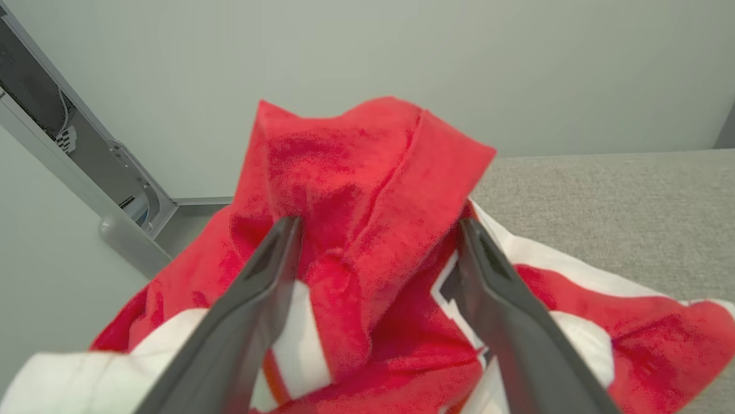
Q: Which of the point at (x=306, y=46) or the point at (x=566, y=36) is the shorter distance from the camera?
A: point at (x=566, y=36)
Q: Depth estimate for the point at (x=633, y=238), please. Answer in cm. Leave out the unit.
A: 18.5
Q: At what distance from the camera does the point at (x=515, y=205) appear? Answer in cm. Leave out the unit.
A: 21.8
Q: Now determine: the point at (x=699, y=23) or the point at (x=690, y=313), which is farther from the camera?
A: point at (x=699, y=23)
Q: the camera and the point at (x=694, y=103) less than 20 cm apart?
A: Nope.
